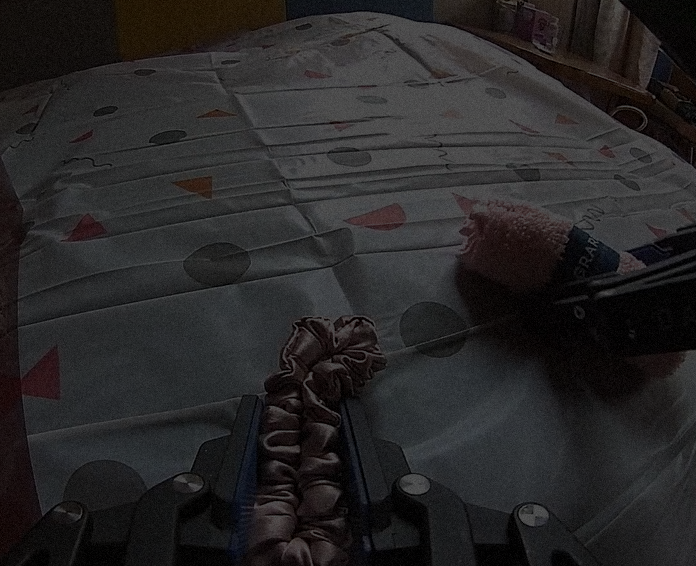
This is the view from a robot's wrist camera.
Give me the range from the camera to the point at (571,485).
about 11.0cm
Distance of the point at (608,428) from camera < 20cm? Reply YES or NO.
YES
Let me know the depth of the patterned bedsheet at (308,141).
about 28.2cm
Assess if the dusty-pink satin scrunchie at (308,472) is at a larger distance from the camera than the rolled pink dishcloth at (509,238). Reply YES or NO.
NO
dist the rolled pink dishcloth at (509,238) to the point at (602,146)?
about 34.3cm
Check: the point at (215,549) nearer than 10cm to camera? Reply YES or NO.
YES
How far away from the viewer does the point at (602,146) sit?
about 37.8cm
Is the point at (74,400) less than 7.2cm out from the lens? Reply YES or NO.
NO
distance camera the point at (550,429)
about 12.8cm
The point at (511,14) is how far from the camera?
about 106.0cm
